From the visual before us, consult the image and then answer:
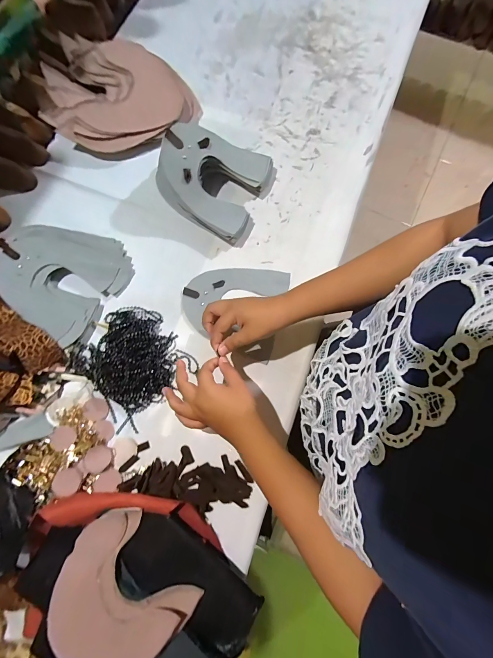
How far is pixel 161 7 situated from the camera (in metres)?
0.609

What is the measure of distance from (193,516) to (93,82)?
2.429 feet

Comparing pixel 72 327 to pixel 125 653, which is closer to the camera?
pixel 125 653

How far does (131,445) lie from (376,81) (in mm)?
788

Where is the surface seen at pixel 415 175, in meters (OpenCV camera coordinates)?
(0.805, -0.733, 1.381)

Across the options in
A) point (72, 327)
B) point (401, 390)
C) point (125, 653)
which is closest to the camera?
point (401, 390)

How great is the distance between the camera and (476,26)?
1.280 metres

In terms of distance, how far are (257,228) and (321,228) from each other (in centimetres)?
11.2

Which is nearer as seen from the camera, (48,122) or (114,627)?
(114,627)

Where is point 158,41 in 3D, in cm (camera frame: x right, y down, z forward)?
(-17.8, -58.1, 58.6)

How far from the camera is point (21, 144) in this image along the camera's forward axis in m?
0.504

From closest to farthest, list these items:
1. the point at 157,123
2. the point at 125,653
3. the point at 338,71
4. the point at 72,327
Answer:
the point at 125,653 < the point at 72,327 < the point at 157,123 < the point at 338,71

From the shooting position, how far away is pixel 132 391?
1.420ft

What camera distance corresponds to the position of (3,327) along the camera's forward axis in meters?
0.403

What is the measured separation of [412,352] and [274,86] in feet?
2.045

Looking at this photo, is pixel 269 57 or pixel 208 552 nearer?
pixel 208 552

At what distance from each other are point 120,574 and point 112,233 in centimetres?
50.1

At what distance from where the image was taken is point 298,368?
449 mm

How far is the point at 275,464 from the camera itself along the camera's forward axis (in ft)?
1.062

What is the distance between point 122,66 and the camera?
1.678ft

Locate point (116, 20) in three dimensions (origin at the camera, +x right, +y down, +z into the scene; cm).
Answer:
(-27.1, -64.3, 60.4)

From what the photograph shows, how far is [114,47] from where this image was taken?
0.515m

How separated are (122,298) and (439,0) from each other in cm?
180.2
